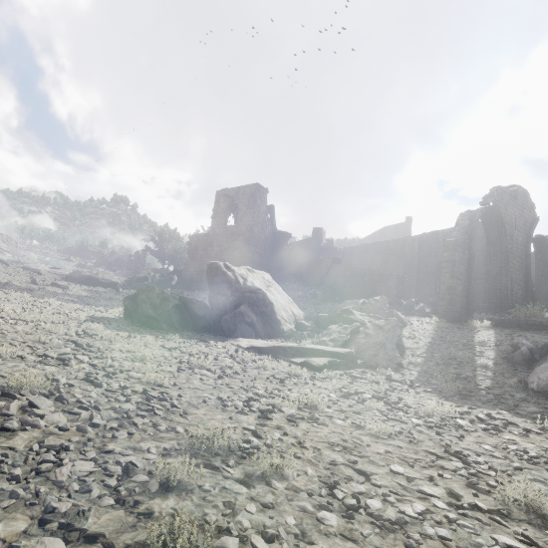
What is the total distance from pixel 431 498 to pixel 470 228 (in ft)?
53.4

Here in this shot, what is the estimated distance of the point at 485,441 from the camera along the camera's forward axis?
166 inches

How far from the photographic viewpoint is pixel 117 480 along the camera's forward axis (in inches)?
81.7

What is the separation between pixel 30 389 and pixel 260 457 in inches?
104

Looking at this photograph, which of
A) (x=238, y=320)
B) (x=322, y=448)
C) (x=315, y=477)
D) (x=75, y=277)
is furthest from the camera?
(x=75, y=277)

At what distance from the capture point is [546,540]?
2229 millimetres

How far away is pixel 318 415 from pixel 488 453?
6.41ft

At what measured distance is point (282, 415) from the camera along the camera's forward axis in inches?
169

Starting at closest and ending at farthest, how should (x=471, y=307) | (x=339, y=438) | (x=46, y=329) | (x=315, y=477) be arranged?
(x=315, y=477) < (x=339, y=438) < (x=46, y=329) < (x=471, y=307)

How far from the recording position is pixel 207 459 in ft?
8.63

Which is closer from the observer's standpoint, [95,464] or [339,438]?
[95,464]

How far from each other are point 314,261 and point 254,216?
346 inches

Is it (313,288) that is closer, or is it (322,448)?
(322,448)

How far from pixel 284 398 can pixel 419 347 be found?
7.84m

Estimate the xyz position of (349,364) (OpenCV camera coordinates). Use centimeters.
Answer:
(217, 263, 940)

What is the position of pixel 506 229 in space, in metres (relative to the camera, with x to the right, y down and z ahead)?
(12.38, -2.36, 17.57)

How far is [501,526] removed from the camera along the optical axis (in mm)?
2351

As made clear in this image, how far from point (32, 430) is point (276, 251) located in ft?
105

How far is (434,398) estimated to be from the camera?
21.5 feet

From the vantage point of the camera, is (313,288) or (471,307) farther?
(313,288)

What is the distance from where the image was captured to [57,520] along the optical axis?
161 centimetres

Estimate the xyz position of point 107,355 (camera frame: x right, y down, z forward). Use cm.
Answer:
(-332, 162, 620)

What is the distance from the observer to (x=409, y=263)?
2977cm
